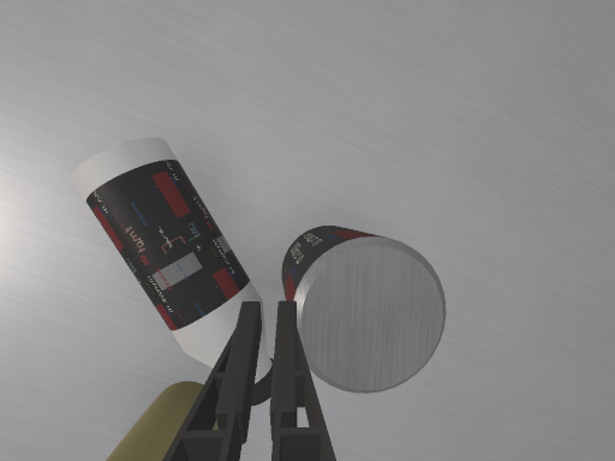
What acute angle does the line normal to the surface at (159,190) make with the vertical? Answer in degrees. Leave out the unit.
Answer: 33
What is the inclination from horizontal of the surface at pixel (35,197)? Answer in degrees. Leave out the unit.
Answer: 0
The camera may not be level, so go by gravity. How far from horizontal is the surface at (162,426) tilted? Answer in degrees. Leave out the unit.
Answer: 85
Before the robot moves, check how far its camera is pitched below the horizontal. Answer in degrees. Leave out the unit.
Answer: 82
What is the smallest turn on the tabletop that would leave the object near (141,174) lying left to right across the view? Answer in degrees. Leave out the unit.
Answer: 61
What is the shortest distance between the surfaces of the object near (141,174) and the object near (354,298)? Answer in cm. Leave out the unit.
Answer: 1.6
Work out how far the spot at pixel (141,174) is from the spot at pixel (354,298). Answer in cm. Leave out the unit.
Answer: 13.5
